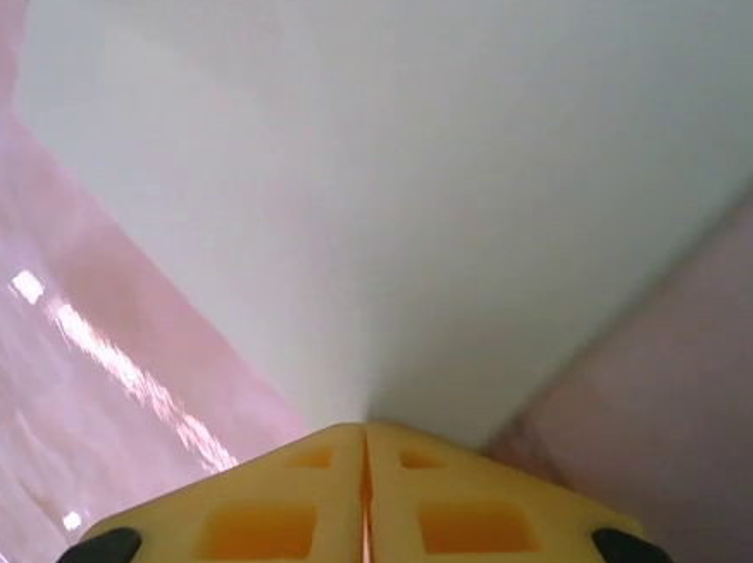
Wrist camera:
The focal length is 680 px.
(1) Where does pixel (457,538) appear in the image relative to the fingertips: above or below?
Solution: below
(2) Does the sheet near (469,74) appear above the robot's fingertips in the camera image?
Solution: yes
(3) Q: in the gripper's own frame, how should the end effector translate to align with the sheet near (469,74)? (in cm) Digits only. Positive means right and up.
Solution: [+1.0, +5.4]
